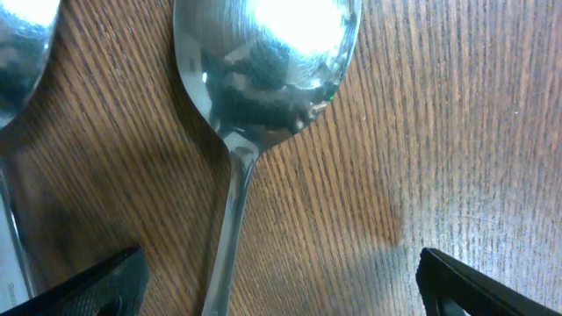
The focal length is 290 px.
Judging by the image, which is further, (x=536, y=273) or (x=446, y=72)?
(x=536, y=273)

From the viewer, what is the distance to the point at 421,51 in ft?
0.257

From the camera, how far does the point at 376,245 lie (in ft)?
0.331

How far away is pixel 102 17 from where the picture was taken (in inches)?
2.78

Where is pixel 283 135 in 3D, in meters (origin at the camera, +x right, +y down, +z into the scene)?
(0.001, -0.006, 0.076)

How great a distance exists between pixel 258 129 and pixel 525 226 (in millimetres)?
104

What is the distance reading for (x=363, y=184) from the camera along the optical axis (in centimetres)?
9.2

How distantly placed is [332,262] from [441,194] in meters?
0.044

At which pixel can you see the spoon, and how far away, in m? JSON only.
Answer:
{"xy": [264, 71], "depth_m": 0.070}

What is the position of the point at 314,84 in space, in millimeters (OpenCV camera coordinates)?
(9, -18, 72)

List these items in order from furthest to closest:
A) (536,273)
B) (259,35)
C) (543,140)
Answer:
(536,273) → (543,140) → (259,35)

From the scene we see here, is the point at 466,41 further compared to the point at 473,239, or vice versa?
the point at 473,239

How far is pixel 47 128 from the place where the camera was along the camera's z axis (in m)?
0.079

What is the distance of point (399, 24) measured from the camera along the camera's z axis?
75mm

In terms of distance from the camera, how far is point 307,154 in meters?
0.087

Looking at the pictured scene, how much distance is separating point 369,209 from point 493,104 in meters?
0.049

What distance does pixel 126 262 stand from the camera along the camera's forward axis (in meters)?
0.083

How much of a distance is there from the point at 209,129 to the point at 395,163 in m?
0.058
